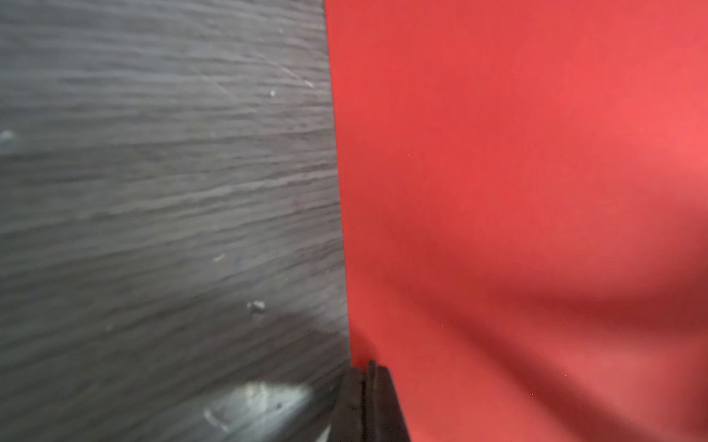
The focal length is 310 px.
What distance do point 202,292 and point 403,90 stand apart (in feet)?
0.208

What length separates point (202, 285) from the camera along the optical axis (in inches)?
2.68

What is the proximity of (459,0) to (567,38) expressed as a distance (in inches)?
0.94

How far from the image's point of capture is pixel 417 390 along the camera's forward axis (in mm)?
89

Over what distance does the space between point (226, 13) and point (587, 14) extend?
7.4cm

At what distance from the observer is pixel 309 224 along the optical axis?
0.272 ft

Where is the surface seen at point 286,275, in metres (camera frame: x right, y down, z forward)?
(-0.017, 0.013, 0.080)

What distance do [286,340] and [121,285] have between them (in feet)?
0.127

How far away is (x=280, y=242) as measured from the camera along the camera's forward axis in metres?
0.078

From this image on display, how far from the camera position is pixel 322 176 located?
84mm

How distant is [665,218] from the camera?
0.205 feet

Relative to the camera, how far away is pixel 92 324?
0.057m

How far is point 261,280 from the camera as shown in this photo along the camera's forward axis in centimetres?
7.6

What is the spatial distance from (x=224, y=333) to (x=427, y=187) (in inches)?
2.28

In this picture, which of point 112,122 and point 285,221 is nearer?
point 112,122

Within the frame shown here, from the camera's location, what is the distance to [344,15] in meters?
0.075

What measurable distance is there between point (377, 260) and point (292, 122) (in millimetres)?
41

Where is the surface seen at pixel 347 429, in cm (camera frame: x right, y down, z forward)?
(-0.1, 4.4, 7.1)

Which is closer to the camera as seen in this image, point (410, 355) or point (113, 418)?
point (113, 418)

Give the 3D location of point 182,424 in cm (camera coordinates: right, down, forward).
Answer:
(-3.7, 4.1, 6.8)

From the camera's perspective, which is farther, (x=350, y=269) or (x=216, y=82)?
(x=350, y=269)
